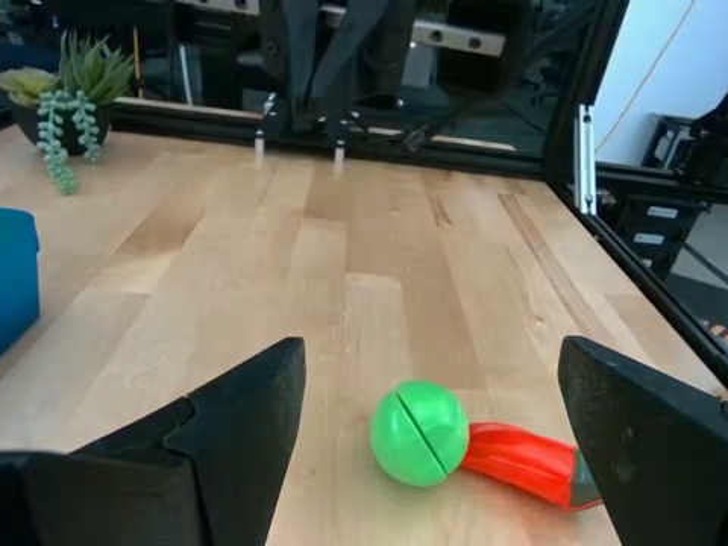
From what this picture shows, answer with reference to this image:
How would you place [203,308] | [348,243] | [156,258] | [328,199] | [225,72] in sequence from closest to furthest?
[203,308] → [156,258] → [348,243] → [328,199] → [225,72]

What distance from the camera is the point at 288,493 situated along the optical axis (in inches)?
9.12

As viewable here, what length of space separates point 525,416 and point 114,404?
23.4 cm

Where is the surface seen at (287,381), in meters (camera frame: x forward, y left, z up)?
(0.096, 0.015, -0.021)

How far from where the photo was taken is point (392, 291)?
0.395 meters

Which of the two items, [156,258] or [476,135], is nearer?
[156,258]

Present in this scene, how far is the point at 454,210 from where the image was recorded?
0.557 meters

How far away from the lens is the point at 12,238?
28.0 cm

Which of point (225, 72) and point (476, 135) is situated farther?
point (225, 72)

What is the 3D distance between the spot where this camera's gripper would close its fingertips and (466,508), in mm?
161

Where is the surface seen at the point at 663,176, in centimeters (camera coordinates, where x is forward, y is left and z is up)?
(70.8, -44.3, 14.2)

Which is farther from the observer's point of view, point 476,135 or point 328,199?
point 476,135

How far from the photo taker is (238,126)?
0.672m

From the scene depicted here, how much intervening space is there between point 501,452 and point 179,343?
0.203m

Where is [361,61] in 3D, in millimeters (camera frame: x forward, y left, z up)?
(230, 1, 99)

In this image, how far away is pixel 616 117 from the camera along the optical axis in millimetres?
2820

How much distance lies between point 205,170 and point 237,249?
189mm

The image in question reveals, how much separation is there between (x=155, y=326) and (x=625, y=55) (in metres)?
3.028

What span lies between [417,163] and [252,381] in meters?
0.620

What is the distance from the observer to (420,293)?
398 mm

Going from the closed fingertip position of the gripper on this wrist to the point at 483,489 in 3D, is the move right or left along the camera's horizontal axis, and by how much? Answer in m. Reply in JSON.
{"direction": "right", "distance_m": 0.047}

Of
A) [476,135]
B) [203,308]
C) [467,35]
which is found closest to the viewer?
[467,35]

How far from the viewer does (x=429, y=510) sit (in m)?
0.232

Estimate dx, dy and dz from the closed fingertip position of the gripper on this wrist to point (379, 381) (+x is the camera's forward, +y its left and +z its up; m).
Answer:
(0.195, 0.004, -0.047)

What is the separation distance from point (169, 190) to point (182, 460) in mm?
494

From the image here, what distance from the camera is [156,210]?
469 millimetres

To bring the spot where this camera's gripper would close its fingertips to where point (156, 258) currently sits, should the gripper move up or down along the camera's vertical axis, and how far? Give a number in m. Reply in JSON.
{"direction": "up", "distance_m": 0.032}
